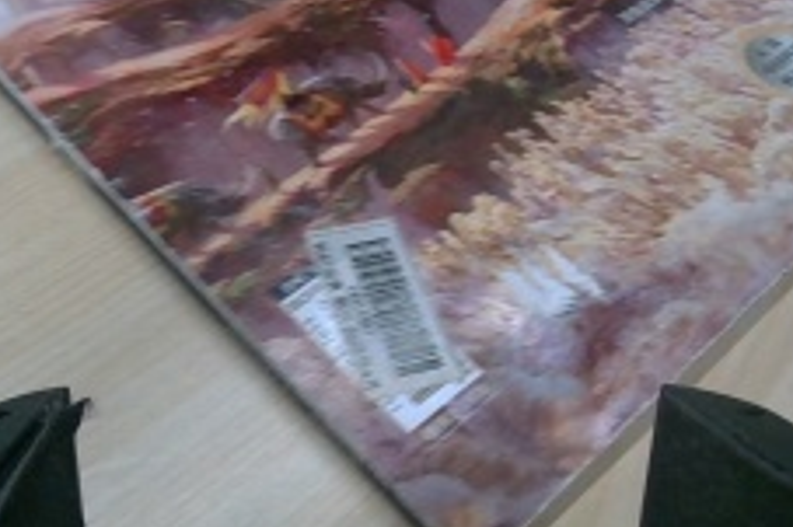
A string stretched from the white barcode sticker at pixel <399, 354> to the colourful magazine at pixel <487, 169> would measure 5.4 centimetres.
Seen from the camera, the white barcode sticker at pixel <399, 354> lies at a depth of 14.3 centimetres.
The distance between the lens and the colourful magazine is 16.9 centimetres.
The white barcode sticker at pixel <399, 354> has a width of 1.9 centimetres.
